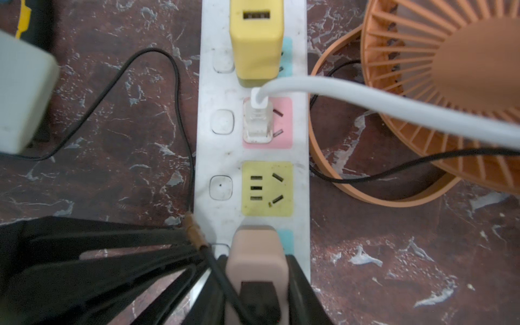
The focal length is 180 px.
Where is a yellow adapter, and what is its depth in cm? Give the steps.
Pixel: (255, 16)
Edges: (232, 43), (282, 43)
Size in the image = 282 - 232 = 50 px
Actual size ≈ 2.5 cm
Depth = focal length · actual size / size in the image = 180 · 2.5 / 50 = 9.0 cm
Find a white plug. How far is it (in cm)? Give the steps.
Pixel: (264, 127)
Edges: (243, 115), (272, 115)
Size in the image = 272 - 243 = 29 px
Actual size ≈ 1.8 cm
Depth = focal length · actual size / size in the image = 180 · 1.8 / 29 = 11.2 cm
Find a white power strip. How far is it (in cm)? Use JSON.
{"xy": [224, 201], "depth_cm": 12.2}
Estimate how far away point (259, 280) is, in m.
0.076
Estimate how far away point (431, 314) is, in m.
0.142
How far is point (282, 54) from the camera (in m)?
0.130
